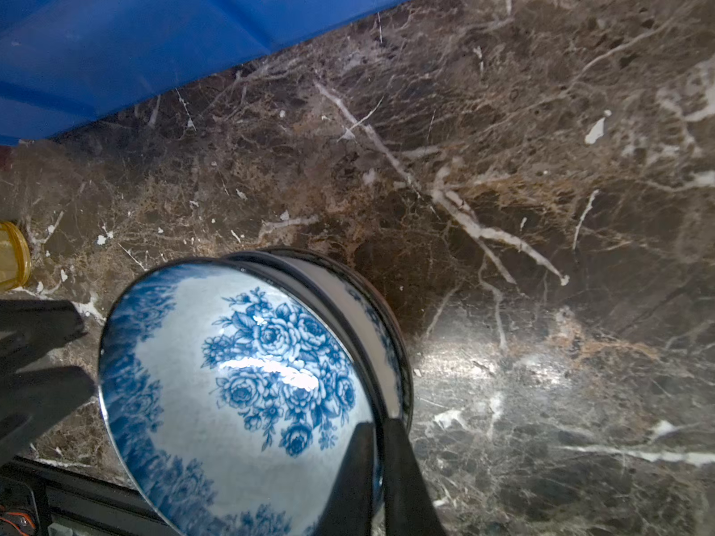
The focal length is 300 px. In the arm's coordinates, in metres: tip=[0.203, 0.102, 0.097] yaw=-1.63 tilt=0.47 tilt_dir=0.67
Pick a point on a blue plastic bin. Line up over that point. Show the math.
Blue plastic bin: at (52, 64)
Spot straight below the gripper: (397, 392)
Gap right in the image ≈ -0.186 m
Gap up in the image ≈ 0.140 m
Image right, in the arm's axes = (cos(yaw), sin(yaw)) = (cos(-1.63), sin(-1.63)) = (-0.059, -0.998)
Image up, in the arm's axes = (-sin(yaw), cos(yaw)) = (0.998, -0.059)
Move = gap right * image right + gap up * image up = -0.186 * (-0.059, -0.998) + 0.140 * (0.998, -0.059) = (0.151, 0.177) m
Target = tip + move = (0.203, 0.102) + (0.151, 0.177) = (0.354, 0.279) m
Length of the move = sqrt(0.151^2 + 0.177^2) = 0.233 m
Lined up before the move (within 0.02 m)? 0.233 >= 0.02, so no
